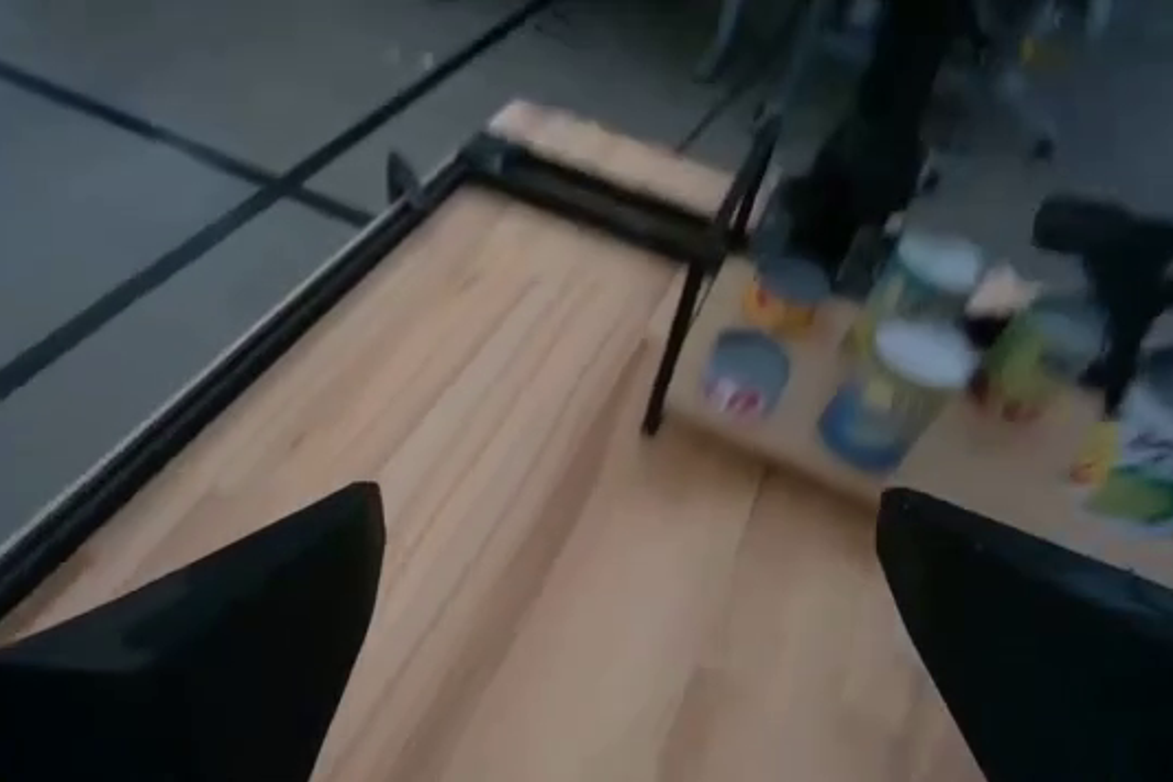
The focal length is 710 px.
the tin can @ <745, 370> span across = 5.7 centimeters
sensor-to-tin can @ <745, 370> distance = 52.4 centimeters
